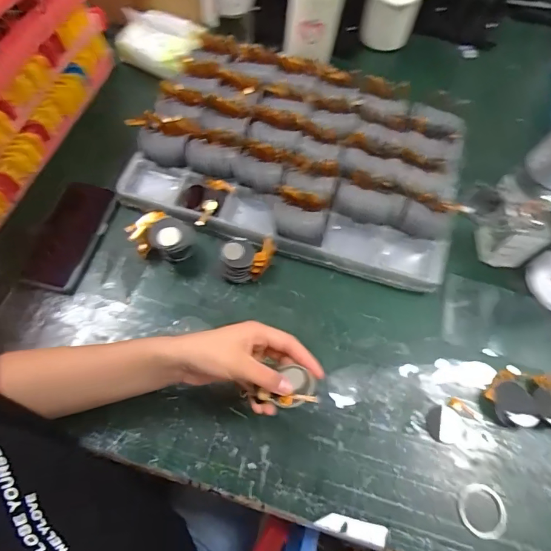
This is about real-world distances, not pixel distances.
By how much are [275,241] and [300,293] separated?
77 mm

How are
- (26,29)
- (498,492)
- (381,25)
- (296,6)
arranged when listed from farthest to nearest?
(381,25)
(296,6)
(26,29)
(498,492)

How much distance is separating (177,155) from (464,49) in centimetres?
59.9

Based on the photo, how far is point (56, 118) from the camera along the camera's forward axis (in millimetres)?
599

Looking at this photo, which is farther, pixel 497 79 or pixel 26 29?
pixel 497 79

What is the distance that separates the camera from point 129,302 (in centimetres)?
52.6

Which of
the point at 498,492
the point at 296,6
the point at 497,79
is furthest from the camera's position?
the point at 497,79

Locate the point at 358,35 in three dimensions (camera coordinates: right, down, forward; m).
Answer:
(0.150, -0.431, 0.747)

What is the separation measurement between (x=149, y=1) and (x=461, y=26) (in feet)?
1.894

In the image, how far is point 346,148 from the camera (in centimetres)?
59.1

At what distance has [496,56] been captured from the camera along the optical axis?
0.814 metres

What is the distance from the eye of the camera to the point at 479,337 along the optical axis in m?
0.568

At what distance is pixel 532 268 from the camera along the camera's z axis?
57.9cm

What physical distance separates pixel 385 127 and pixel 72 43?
1.537 feet

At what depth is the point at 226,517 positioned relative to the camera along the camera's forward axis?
60.8cm

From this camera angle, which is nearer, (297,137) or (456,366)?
(456,366)

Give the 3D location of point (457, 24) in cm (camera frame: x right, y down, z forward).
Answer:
(34.9, -48.1, 79.7)

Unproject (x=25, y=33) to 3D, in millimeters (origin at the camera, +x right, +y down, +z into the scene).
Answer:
(-309, -299, 515)

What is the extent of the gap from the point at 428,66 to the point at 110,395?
0.788 m

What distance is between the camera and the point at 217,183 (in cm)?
57.8

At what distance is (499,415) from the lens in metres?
0.492

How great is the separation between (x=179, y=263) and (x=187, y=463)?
243 mm
